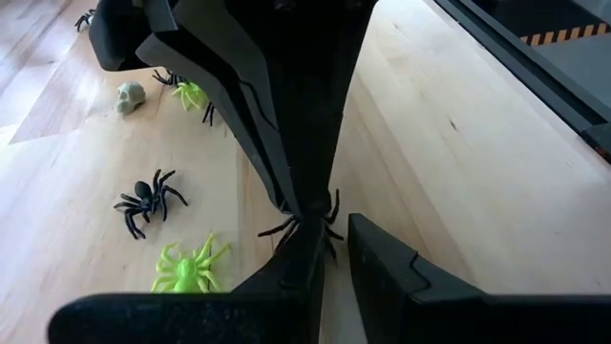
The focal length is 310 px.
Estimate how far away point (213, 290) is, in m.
0.10
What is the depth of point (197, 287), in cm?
10.3
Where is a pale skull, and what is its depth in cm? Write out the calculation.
Location: (132, 95)
Opposite edges: (116, 107), (140, 85)
Size in the image = sqrt((140 - 116)^2 + (107 - 85)^2) = 33 px
Actual size: about 1.9 cm
Depth = focal length * actual size / size in the image = 310 * 1.9 / 33 = 17.8 cm
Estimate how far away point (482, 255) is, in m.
0.10
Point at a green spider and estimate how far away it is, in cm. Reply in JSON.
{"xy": [185, 270], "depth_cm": 10.5}
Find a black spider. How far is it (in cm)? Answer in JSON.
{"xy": [143, 205], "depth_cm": 12.7}
